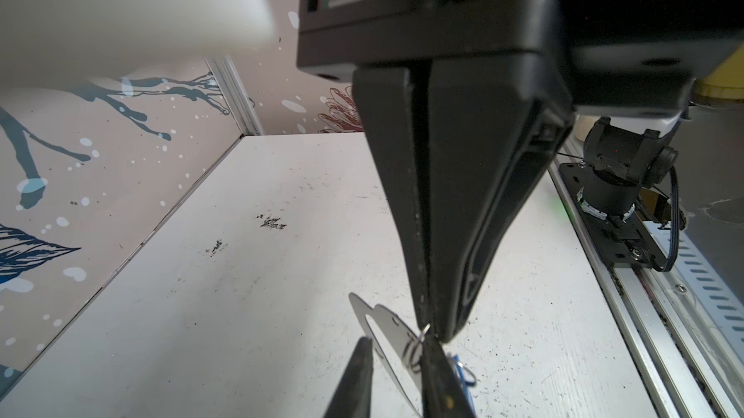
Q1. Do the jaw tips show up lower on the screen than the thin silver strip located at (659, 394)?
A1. No.

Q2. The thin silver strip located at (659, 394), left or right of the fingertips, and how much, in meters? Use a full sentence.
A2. The lateral move that lines the hand up with the thin silver strip located at (659, 394) is 0.250m to the right.

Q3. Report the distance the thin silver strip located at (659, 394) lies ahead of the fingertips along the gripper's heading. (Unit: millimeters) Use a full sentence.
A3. Along where the gripper points, the separation between its tips and the thin silver strip located at (659, 394) is 90mm.

